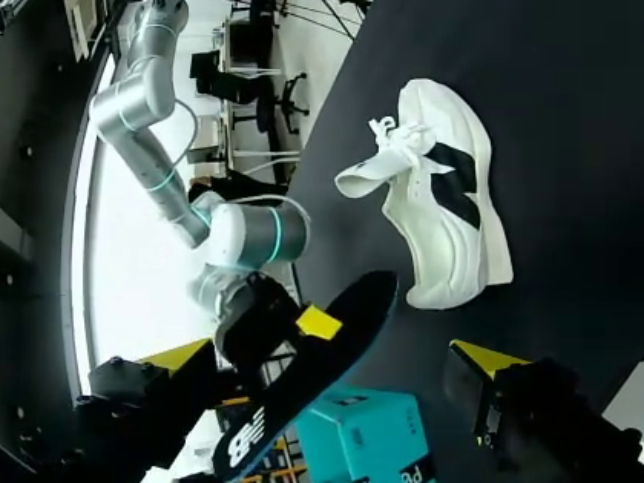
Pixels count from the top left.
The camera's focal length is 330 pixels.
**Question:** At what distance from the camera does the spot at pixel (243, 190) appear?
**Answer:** About 7.9 ft.

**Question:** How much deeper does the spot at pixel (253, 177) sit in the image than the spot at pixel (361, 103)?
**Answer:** Something like 10.0 ft.

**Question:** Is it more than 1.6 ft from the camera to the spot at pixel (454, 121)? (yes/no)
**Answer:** no

